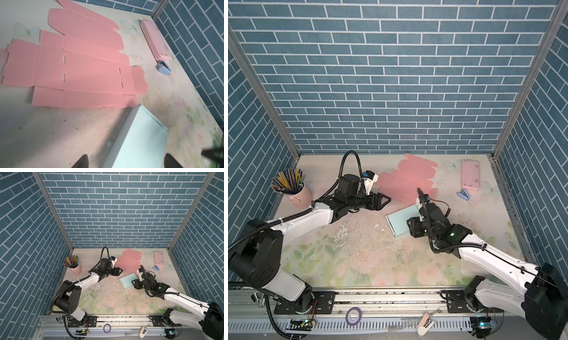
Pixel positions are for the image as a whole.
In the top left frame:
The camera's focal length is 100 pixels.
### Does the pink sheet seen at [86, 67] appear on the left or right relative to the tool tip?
Left.

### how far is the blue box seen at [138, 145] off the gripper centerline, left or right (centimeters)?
Right by 2.8 centimeters.

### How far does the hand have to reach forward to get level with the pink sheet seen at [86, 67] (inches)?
Around 8.2 inches.

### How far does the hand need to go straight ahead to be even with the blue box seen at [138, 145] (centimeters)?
Around 8.7 centimeters.

